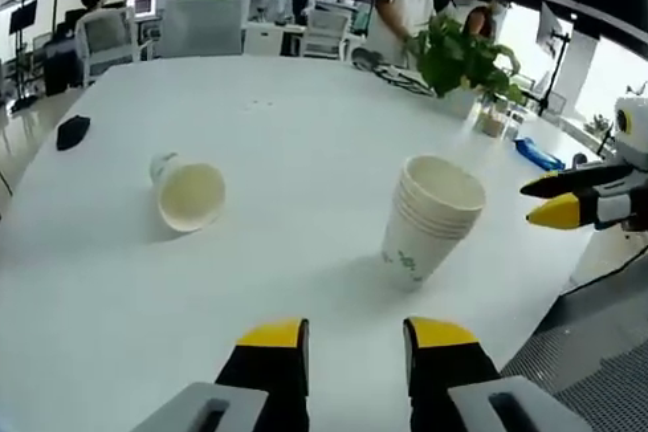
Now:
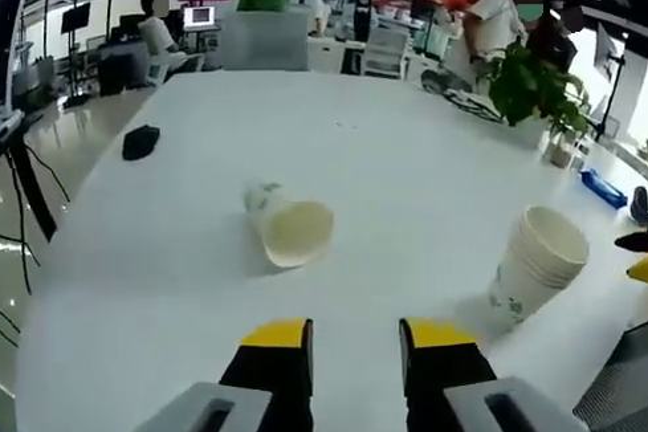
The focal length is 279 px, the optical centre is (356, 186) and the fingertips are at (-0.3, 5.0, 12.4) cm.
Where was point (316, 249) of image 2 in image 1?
[210, 212]
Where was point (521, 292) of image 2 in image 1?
[411, 246]
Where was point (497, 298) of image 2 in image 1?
[388, 254]
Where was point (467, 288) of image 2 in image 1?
[361, 246]
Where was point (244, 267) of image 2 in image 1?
[147, 234]
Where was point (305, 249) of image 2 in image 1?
[200, 213]
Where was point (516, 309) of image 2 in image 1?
[409, 264]
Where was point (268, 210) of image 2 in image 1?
[162, 177]
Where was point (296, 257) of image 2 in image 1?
[193, 221]
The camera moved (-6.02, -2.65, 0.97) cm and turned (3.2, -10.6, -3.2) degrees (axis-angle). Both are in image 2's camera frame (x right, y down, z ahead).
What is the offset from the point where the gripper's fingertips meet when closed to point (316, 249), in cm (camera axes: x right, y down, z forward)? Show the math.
Match in image 1: (210, 212)
Lens distortion: too large to triangulate
Depth ≈ 27.6 cm
Right of the camera ≈ -4.1 cm
Down from the camera ≈ 6.4 cm
From the fingertips = (right, down, depth) - fingertips = (-4.1, 6.4, 27.6) - (-0.3, 5.0, 12.4) = (-3.8, 1.4, 15.2) cm
Between the fingers? no
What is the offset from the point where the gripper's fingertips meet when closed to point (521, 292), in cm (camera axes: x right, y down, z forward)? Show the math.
Match in image 1: (411, 246)
Lens distortion: too large to triangulate
Depth ≈ 19.3 cm
Right of the camera ≈ 13.9 cm
Down from the camera ≈ 8.9 cm
From the fingertips = (right, down, depth) - fingertips = (13.9, 8.9, 19.3) - (-0.3, 5.0, 12.4) = (14.2, 3.9, 6.9) cm
Between the fingers? no
